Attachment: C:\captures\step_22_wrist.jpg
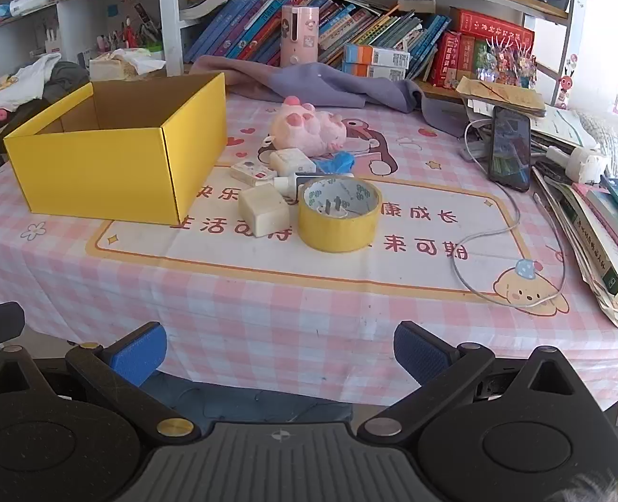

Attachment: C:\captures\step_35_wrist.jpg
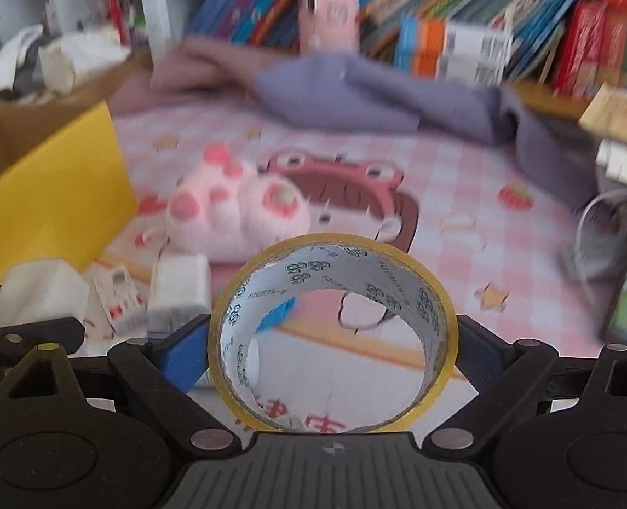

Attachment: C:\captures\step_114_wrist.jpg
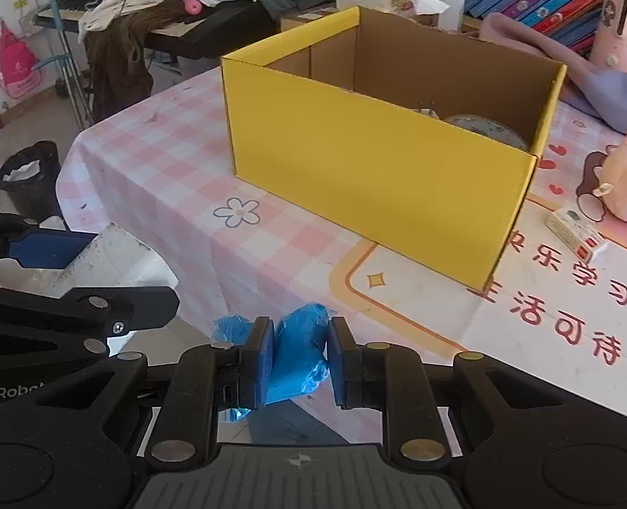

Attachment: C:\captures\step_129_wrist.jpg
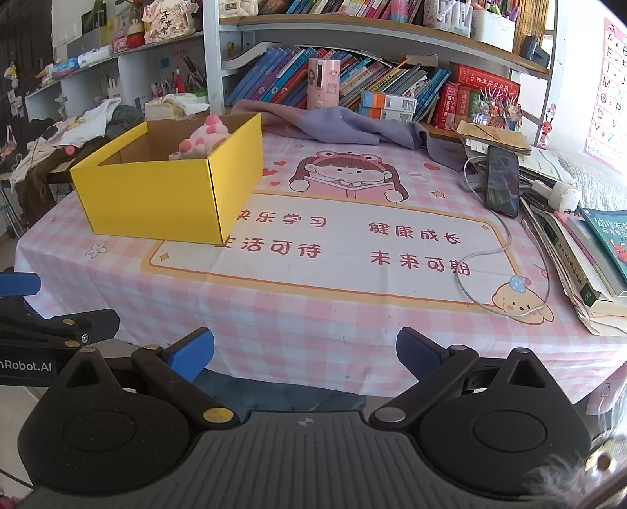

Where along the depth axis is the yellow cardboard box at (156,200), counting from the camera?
32.3 centimeters

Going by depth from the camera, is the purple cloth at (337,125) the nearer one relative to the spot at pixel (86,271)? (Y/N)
N

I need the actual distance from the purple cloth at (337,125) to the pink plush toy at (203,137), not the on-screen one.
34.8 centimeters

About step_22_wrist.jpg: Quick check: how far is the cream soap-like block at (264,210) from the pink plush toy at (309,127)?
17.1 centimeters

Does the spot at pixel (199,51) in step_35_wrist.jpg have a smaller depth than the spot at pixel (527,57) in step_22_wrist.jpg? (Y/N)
Y

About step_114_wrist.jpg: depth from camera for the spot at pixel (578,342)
25.9 centimeters

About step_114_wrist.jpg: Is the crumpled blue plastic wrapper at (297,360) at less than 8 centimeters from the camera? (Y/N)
N

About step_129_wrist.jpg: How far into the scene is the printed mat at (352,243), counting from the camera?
37.2 centimeters

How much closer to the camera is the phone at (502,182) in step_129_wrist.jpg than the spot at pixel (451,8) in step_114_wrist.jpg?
16.1 centimeters

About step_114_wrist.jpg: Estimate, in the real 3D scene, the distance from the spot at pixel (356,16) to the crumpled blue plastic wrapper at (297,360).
40.9 centimeters

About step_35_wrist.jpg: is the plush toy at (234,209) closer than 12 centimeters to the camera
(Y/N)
N

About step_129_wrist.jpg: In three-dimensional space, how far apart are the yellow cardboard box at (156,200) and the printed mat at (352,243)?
25.5 centimeters

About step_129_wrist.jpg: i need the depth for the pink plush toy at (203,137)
39.7 centimeters

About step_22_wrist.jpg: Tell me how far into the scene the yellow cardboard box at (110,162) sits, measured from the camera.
31.4 centimeters

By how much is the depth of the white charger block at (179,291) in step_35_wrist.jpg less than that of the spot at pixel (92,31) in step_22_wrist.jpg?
54.7 centimeters

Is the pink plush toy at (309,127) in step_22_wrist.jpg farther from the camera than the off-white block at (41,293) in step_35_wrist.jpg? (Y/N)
Y

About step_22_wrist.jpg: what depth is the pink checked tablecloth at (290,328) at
31.6 centimeters

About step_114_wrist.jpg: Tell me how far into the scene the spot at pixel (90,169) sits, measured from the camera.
44.7 centimeters

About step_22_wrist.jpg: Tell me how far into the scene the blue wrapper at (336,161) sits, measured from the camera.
46.6 centimeters

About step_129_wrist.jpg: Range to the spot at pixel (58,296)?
42.5 centimeters

